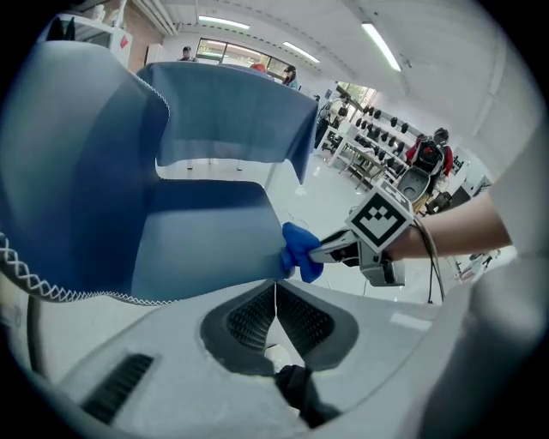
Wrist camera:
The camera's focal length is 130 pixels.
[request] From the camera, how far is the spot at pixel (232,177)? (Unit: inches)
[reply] 46.2 inches.
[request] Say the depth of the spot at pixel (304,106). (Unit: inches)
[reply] 15.3 inches.
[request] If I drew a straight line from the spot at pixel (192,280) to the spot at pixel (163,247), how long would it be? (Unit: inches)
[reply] 4.0 inches.
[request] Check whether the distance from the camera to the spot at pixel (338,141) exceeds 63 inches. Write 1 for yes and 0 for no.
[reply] 1
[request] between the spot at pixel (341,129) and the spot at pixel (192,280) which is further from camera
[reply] The spot at pixel (341,129).
